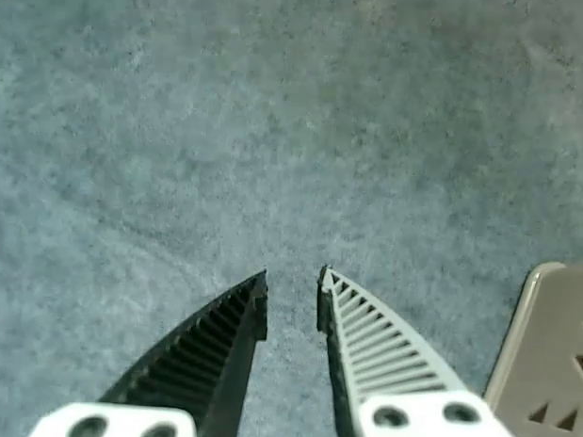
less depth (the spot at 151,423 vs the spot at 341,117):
spot at 151,423
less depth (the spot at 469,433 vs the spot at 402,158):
spot at 469,433
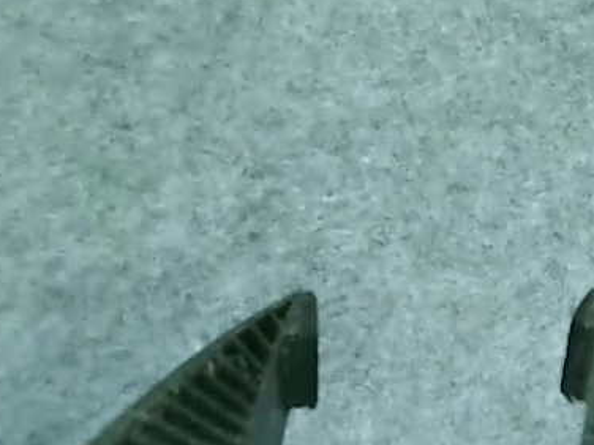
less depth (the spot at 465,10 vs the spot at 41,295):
spot at 41,295
